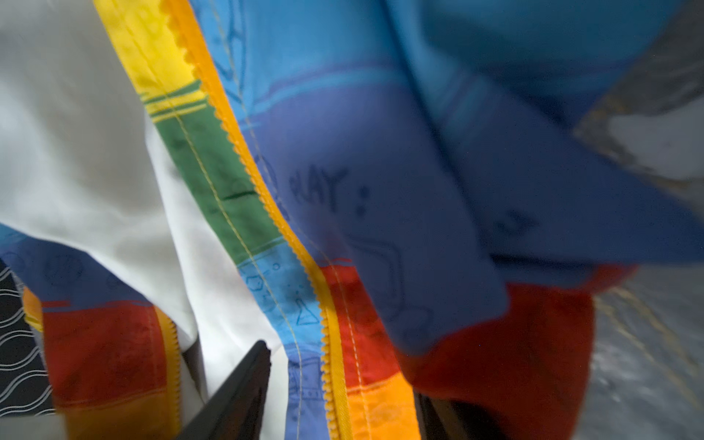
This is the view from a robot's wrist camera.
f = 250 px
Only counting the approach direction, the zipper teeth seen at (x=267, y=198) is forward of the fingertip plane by 2.4 centimeters.
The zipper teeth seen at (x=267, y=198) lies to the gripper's left.
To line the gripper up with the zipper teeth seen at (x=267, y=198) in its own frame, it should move 2.6 centimeters left and 5.1 centimeters up.
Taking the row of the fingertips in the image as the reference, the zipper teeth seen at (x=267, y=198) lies above it.
